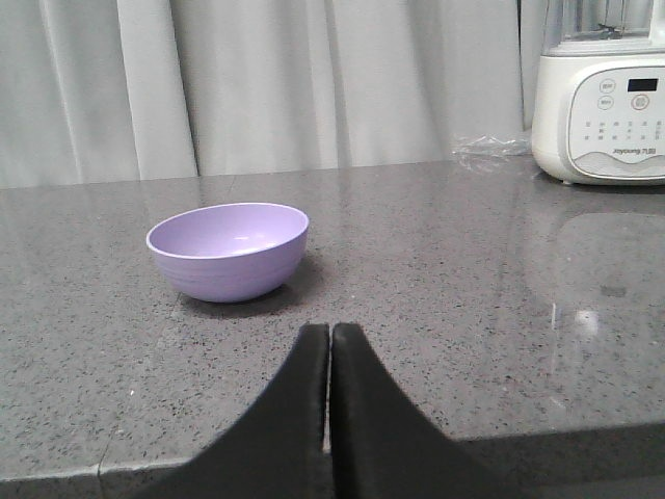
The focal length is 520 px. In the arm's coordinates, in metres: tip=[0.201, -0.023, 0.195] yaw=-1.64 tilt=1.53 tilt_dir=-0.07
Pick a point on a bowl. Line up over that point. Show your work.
Bowl: at (220, 267)
Where the gripper would land: below the image
Gap right in the image ~ -0.080 m
Gap up in the image ~ 0.237 m
Image right, in the arm's axes = (cos(yaw), sin(yaw)) = (cos(-1.64), sin(-1.64)) = (-0.069, -0.998)
Image up, in the arm's axes = (-sin(yaw), cos(yaw)) = (0.998, -0.069)
Move = gap right * image right + gap up * image up = -0.080 * (-0.069, -0.998) + 0.237 * (0.998, -0.069) = (0.242, 0.063) m
New position = tip + move = (0.201, -0.023) + (0.242, 0.063) = (0.443, 0.040) m
Length of the move = sqrt(0.242**2 + 0.063**2) = 0.250 m
Lined up before moving (within 0.02 m)? 0.250 >= 0.02, so no
